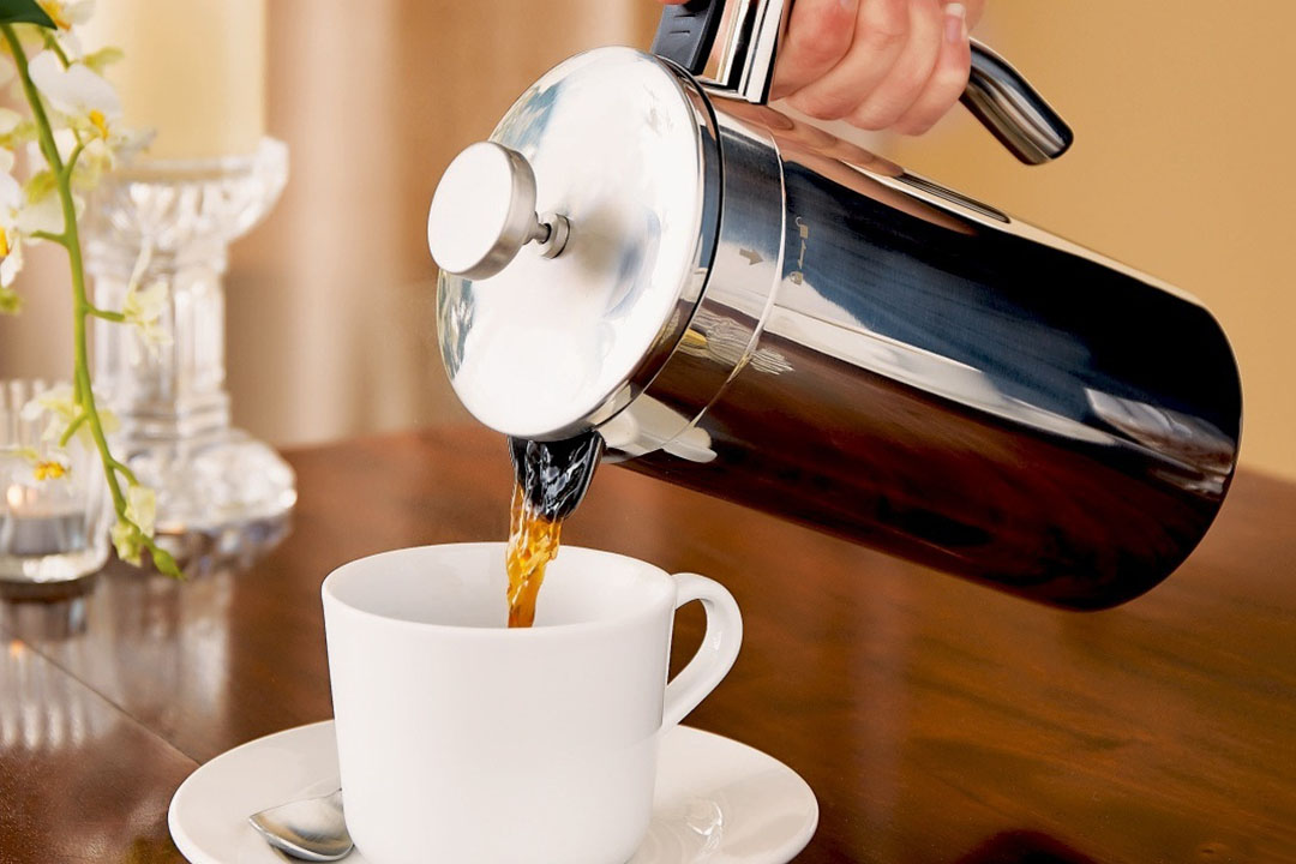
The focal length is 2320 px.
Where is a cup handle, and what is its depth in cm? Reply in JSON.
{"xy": [709, 649], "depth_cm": 59.8}
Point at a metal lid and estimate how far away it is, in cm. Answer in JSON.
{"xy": [593, 239], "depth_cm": 54.5}
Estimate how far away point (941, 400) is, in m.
0.592
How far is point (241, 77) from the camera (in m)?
0.929
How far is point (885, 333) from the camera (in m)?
0.579
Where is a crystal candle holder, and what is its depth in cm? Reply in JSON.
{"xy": [193, 324], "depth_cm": 94.7}
